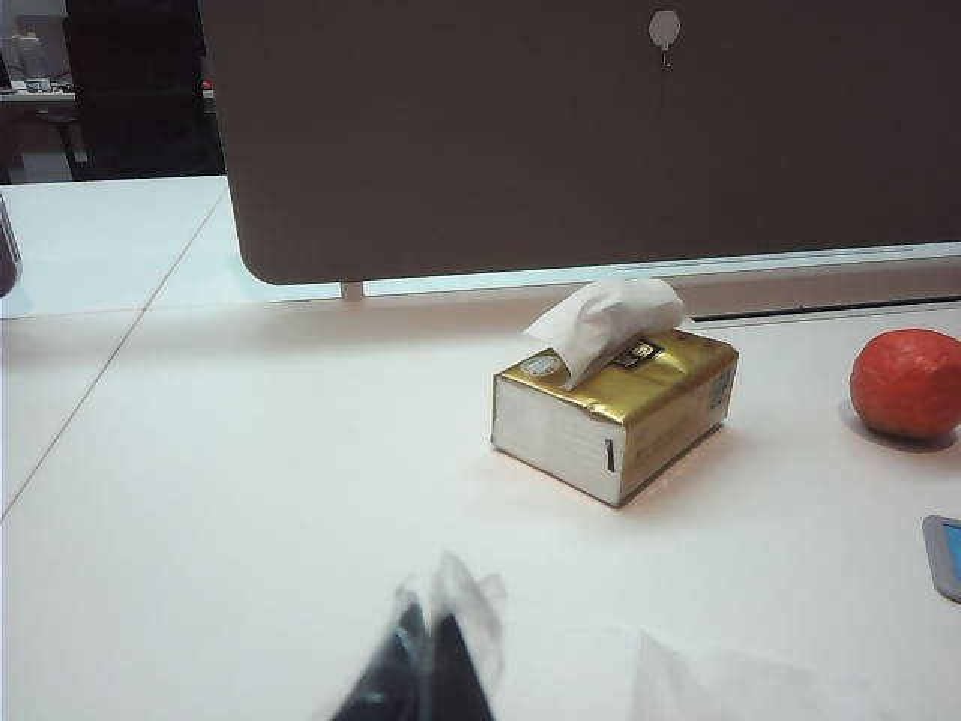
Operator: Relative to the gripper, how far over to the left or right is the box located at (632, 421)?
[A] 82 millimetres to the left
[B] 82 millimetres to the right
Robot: [B] 82 millimetres to the right
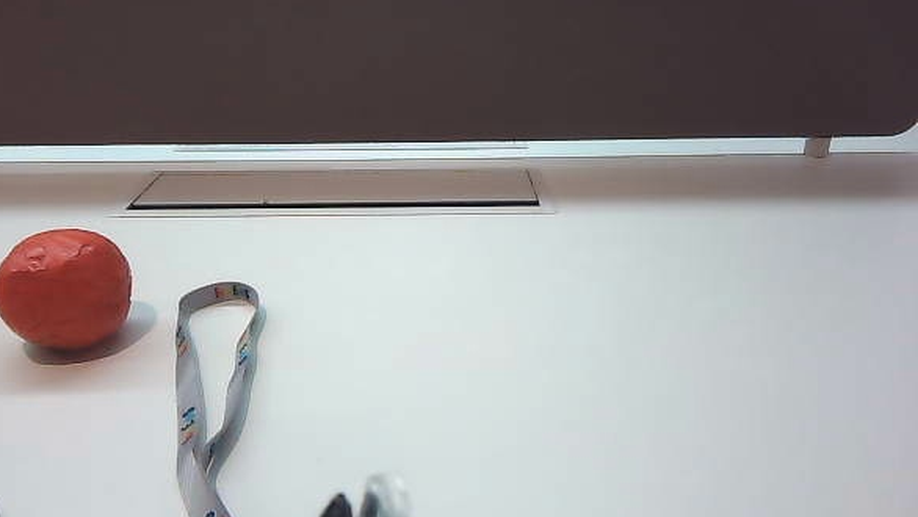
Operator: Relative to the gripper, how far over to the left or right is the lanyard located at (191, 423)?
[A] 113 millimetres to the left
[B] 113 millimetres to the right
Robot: [A] 113 millimetres to the left
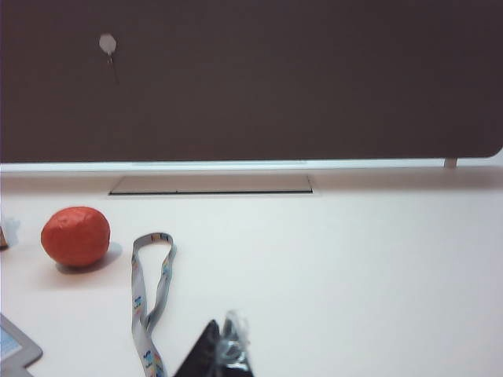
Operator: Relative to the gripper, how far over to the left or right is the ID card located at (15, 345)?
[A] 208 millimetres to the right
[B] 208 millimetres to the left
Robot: [B] 208 millimetres to the left
